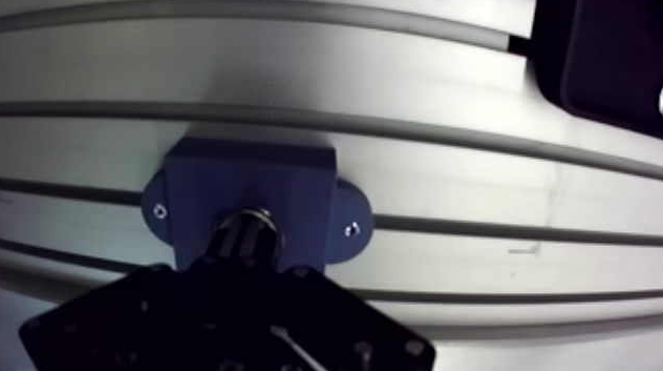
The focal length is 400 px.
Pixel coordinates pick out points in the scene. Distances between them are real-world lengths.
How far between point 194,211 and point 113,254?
0.09 meters

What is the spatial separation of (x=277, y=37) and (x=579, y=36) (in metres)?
0.14

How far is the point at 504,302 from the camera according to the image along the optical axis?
0.775ft

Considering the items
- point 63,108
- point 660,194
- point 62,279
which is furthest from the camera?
point 62,279

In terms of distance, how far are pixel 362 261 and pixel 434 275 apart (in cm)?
4.4

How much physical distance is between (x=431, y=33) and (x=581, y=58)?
0.08m

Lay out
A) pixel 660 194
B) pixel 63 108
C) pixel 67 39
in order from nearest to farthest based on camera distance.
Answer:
pixel 67 39 → pixel 63 108 → pixel 660 194

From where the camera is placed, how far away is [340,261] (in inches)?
7.98

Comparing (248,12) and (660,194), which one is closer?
(248,12)

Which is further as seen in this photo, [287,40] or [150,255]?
[150,255]

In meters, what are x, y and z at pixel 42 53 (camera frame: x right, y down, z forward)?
(-0.149, -0.070, 0.161)

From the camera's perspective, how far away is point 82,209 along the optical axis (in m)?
0.20

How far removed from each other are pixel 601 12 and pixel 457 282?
17.0 centimetres

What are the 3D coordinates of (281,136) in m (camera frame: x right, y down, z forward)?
(-0.023, -0.023, 0.185)

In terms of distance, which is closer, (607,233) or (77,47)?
(77,47)

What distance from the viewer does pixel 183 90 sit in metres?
0.17

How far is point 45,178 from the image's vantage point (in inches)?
7.58

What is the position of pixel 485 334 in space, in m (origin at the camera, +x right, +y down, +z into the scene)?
(0.103, 0.098, 0.241)

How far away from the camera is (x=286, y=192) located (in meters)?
0.17

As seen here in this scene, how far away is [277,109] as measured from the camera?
0.601 feet

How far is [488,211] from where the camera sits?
20.4 cm

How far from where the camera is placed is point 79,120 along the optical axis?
17.9 cm

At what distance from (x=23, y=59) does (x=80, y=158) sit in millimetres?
66
